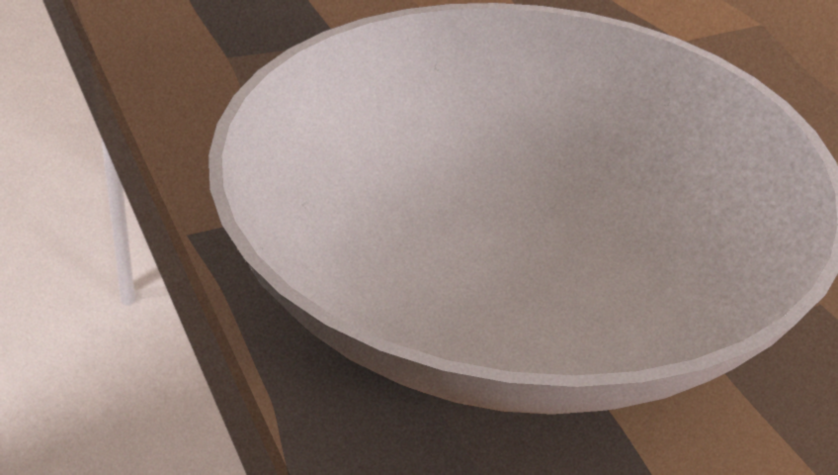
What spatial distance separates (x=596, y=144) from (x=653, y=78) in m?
0.024

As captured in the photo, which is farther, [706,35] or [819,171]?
[706,35]

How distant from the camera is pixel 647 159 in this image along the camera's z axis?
13.83 inches

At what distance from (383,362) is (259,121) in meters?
0.091

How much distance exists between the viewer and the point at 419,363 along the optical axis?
250mm

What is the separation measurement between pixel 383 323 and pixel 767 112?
4.42 inches

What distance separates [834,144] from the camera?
387mm

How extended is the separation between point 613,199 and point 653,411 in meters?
0.073

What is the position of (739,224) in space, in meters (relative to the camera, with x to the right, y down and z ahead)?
(0.080, -0.003, 0.326)

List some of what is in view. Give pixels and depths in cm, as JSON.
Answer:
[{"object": "bowl", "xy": [527, 204], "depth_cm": 34.9}]

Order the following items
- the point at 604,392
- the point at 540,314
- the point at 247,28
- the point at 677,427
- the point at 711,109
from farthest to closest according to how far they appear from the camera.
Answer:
the point at 247,28 > the point at 711,109 > the point at 540,314 > the point at 677,427 > the point at 604,392

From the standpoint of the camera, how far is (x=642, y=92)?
35.5 cm

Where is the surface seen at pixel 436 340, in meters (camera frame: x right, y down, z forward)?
(0.004, 0.024, 0.306)

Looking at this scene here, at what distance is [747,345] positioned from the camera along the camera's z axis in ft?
0.848

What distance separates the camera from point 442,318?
31.2 centimetres

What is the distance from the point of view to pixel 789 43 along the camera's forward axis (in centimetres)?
43.3

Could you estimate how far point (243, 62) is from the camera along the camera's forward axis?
1.327 ft

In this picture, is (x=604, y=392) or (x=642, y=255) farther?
(x=642, y=255)
